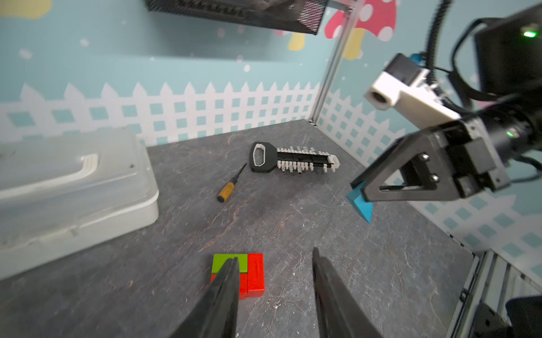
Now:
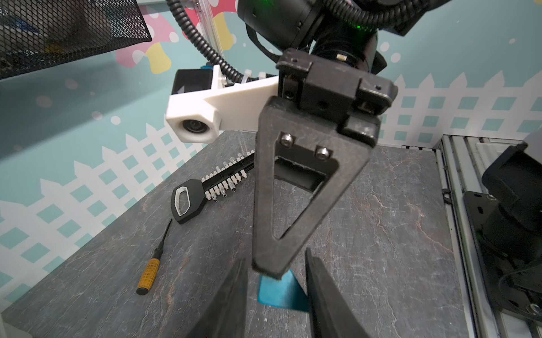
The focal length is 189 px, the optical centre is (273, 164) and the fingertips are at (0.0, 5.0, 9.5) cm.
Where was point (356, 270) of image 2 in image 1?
[368, 291]
